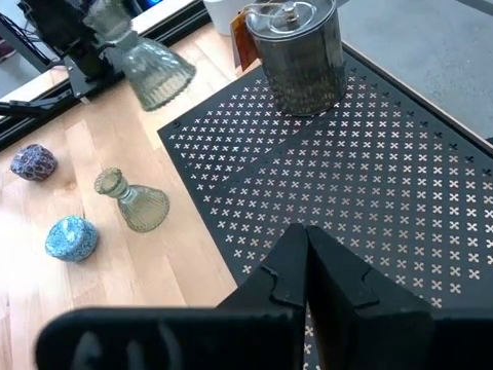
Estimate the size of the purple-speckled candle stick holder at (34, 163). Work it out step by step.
Actual size ≈ 6.0 cm
Edge pixels: (24, 179), (43, 148)
Size in the image = sqrt((43 - 24)^2 + (179 - 148)^2) = 36 px
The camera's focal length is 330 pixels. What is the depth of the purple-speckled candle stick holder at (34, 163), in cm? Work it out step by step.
Distance = focal length * actual size / size in the image = 330 * 6.0 / 36 = 55.0 cm
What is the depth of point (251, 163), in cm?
31.5
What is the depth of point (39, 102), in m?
0.664
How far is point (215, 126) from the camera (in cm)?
35.1
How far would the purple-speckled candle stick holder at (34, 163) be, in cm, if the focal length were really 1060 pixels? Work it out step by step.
Distance = focal length * actual size / size in the image = 1060 * 6.0 / 36 = 176.7 cm
